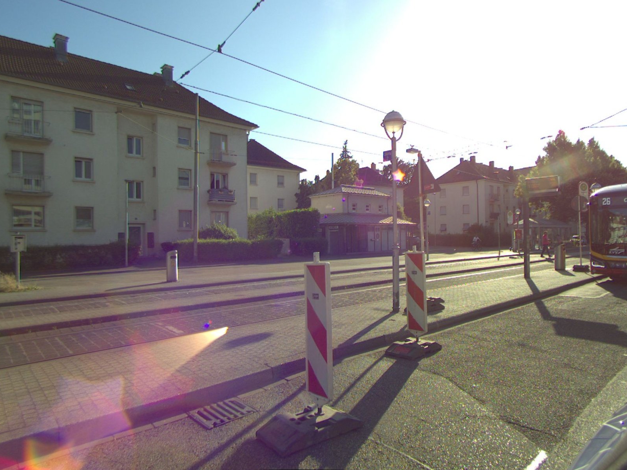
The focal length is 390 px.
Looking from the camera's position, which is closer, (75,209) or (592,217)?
(592,217)

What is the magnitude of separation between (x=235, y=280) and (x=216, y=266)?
24.9 feet

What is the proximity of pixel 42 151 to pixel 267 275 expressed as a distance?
16.5 metres

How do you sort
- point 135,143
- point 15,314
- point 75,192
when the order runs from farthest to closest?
point 135,143, point 75,192, point 15,314

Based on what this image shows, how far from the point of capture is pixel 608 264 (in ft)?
42.3

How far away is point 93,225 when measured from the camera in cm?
2359

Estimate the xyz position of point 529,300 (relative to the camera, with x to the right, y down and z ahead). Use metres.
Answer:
(4.98, 1.47, 9.16)

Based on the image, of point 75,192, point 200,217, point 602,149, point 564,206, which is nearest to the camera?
point 75,192

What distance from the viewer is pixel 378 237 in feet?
118

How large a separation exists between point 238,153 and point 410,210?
5616cm

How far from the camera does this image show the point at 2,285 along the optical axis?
11045 millimetres

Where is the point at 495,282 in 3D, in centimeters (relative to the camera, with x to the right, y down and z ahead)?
(529, 134, 1145)

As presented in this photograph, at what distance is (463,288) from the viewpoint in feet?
33.9

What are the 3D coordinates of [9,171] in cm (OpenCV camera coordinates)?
(-1658, -333, 2076)

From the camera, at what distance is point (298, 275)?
15779 millimetres

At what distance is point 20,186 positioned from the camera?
828 inches

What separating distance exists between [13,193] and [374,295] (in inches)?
823

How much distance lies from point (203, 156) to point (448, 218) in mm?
48109

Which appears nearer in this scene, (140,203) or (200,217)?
(140,203)

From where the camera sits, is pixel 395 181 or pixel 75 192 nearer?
pixel 395 181

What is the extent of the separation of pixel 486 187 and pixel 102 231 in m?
54.8

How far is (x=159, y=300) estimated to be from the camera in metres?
9.12

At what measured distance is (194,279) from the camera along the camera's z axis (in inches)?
551
